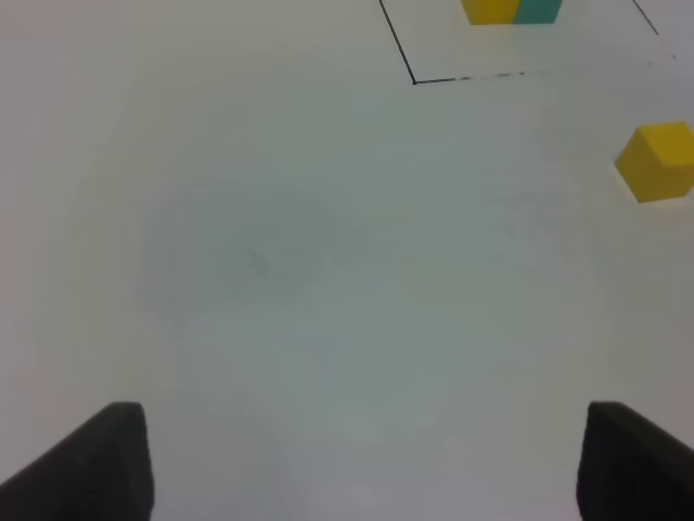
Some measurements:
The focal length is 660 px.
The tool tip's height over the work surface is twenty-two centimetres.
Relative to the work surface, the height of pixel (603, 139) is zero centimetres.
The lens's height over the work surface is thirty-four centimetres.
